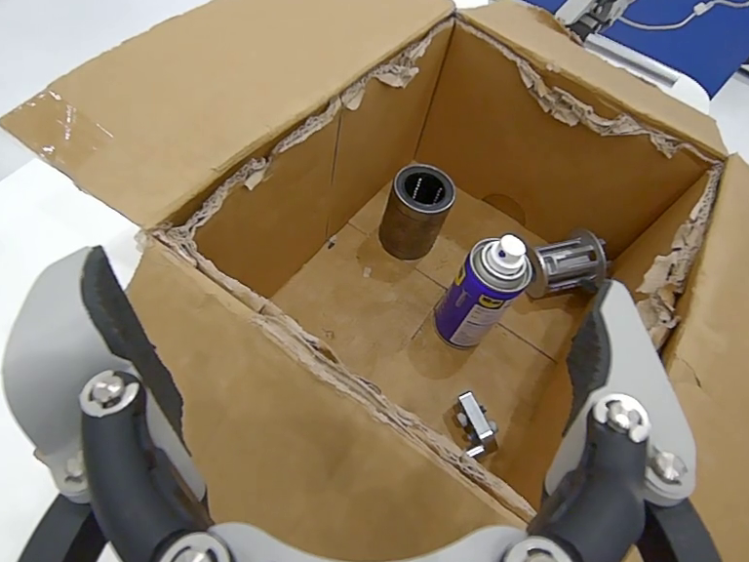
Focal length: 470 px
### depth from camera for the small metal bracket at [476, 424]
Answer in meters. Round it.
Approximately 0.32 m.

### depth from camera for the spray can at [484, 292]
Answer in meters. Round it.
Approximately 0.31 m.

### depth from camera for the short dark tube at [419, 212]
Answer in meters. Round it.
Approximately 0.36 m.

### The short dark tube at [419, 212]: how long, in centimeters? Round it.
around 8 cm

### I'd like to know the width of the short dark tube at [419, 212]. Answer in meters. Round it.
The short dark tube at [419, 212]: about 0.05 m.

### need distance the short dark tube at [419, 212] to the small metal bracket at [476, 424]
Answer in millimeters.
Around 160 mm.

